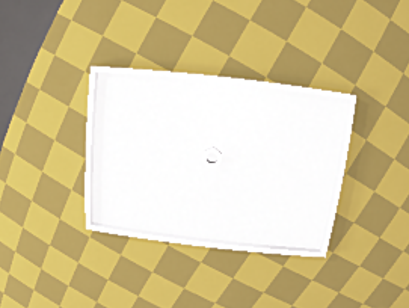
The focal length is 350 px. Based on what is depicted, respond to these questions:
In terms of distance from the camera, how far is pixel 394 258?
1.307ft

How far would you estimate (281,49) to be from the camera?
1.175 feet

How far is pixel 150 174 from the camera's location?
393 millimetres

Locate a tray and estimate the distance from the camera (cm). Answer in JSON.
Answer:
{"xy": [252, 179], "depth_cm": 38.6}

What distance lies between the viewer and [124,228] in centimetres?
40.5

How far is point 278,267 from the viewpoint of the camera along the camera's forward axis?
1.345ft
